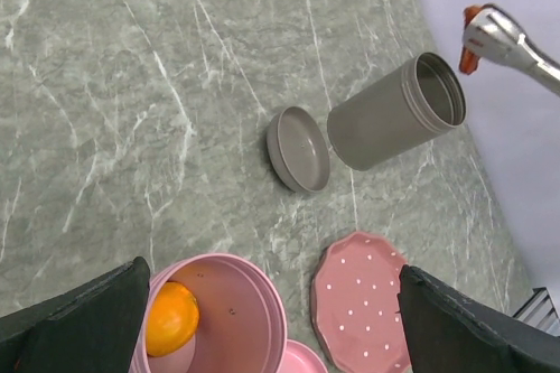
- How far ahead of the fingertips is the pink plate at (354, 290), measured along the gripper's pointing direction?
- 211 millimetres
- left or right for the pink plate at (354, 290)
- Right
